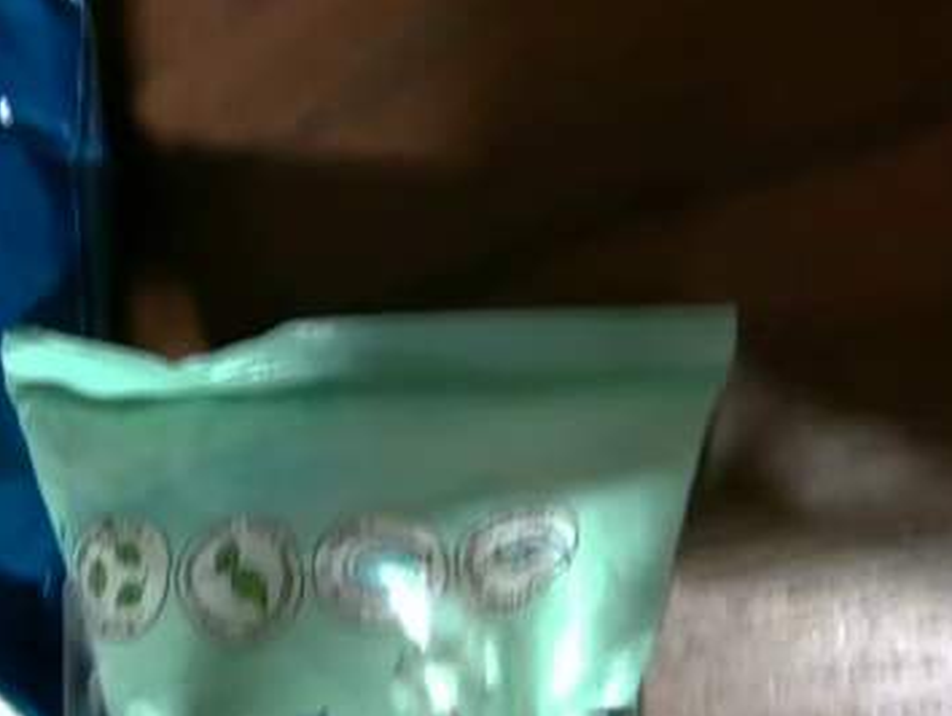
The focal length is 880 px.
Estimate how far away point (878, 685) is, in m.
0.102
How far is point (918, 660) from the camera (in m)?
0.098
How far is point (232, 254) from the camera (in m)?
0.123
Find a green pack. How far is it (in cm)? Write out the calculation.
Location: (367, 502)
Opposite edges: (71, 647), (654, 635)
Apparent span = sqrt((654 - 71)^2 + (647 - 635)^2) = 583 px
Physical span ≈ 6.3 cm
Depth = focal length * physical span / apparent span = 880 * 6.3 / 583 = 9.5 cm
